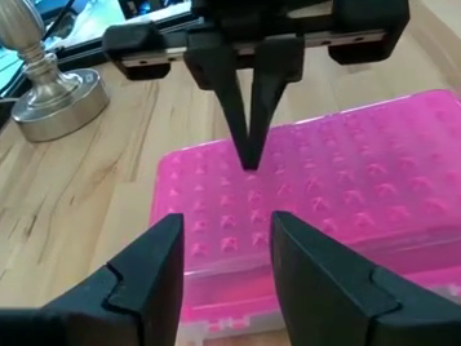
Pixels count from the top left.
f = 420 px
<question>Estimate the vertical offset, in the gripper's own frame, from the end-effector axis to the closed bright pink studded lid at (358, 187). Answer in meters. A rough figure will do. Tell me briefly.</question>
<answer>You'd move 0.03 m down.</answer>
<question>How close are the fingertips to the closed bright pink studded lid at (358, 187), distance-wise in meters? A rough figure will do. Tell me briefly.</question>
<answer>Something like 0.14 m.</answer>
